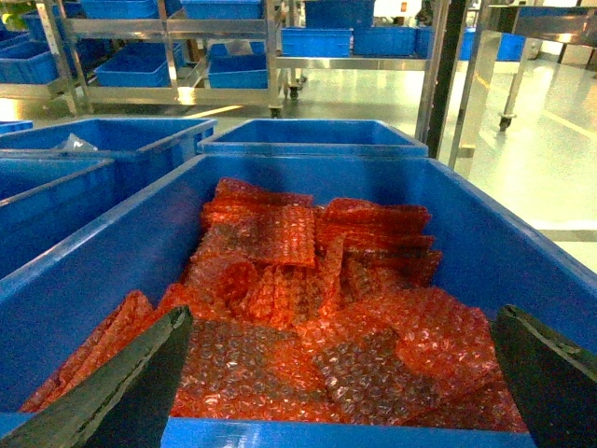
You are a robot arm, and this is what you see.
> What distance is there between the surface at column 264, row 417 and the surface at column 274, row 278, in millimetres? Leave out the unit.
173
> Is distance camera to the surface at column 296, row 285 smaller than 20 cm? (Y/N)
N
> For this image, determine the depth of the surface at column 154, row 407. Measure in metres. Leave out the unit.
0.08
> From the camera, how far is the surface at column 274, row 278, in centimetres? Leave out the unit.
38
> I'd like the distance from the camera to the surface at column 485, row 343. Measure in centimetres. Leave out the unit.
26
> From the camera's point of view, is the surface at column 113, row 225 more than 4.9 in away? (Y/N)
Y
